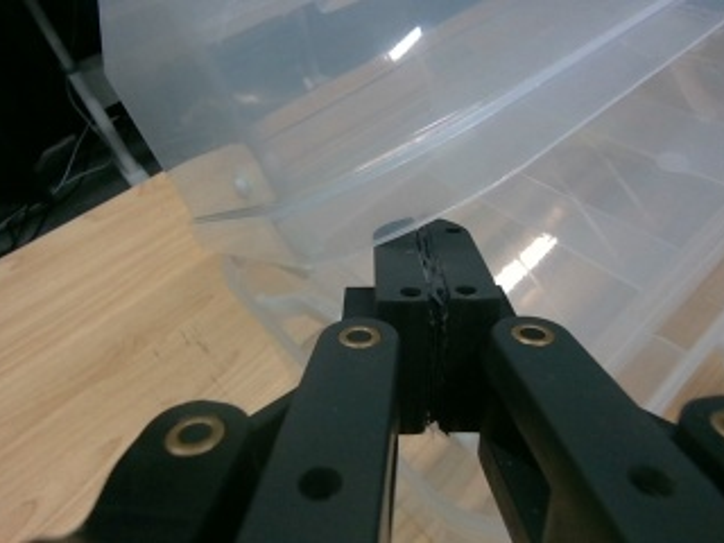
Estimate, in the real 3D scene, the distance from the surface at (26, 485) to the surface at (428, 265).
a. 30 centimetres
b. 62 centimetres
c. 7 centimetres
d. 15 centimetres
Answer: a
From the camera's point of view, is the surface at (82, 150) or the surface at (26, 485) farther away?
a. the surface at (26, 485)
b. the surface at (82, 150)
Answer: b
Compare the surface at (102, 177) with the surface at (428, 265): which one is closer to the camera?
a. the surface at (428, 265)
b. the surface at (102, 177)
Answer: a
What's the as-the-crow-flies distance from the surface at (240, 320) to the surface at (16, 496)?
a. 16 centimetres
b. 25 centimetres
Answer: a
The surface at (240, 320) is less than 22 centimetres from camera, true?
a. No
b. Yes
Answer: a
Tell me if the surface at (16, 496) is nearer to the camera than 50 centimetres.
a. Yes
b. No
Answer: a
